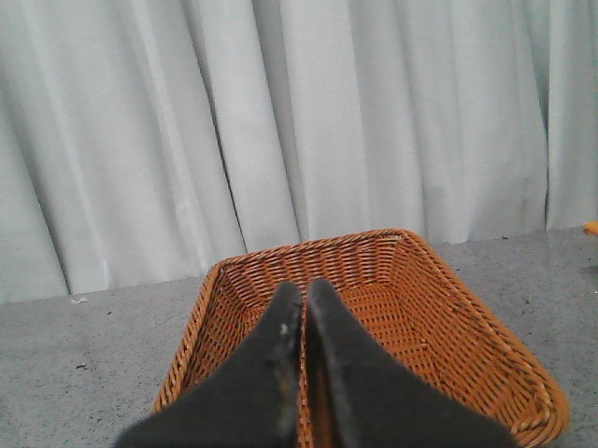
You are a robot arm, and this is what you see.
### So how far away from us is the surface at (447, 313) in this picture?
Looks like 395 mm.

### How far is it from the surface at (447, 313) over to the surface at (33, 368)?
Straight line: 452 mm.

### Give me the depth of the surface at (88, 357).
522 mm.

### Compute the depth of the surface at (226, 107) in camera coordinates.
Depth: 626 mm.

### How far is the surface at (234, 329) from me, looking through this camera?
Maybe 485 mm.

### In three-dimensional space, how far apart are the surface at (88, 357) and the surface at (394, 340)?
Close to 341 mm.

### Is the surface at (33, 368) more remote from the camera than the surface at (209, 233)?
No.

### How far is the surface at (209, 233) to the surface at (234, 329)?
221 mm or so.

